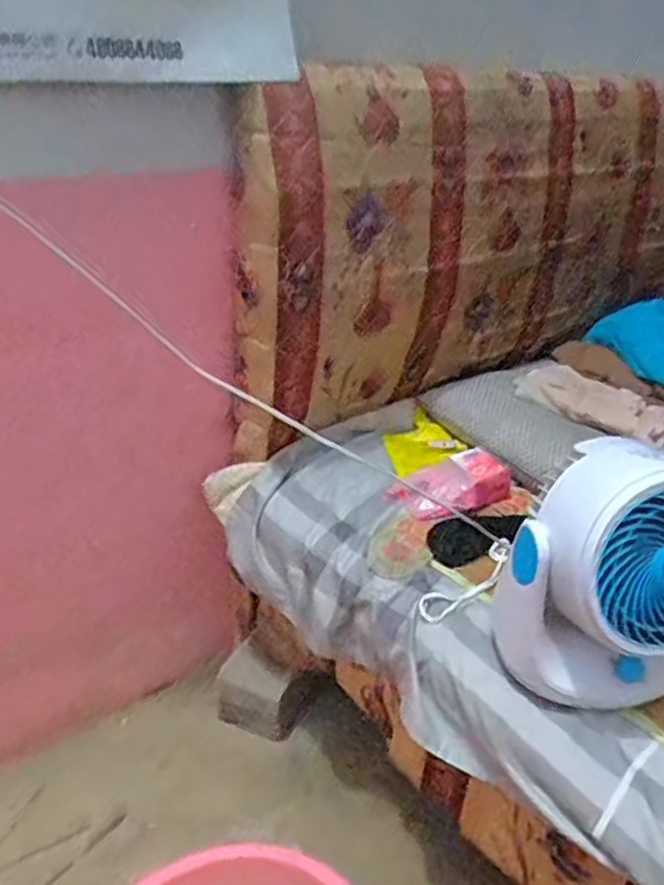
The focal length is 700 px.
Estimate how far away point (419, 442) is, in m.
1.111
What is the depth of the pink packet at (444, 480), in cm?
99.1
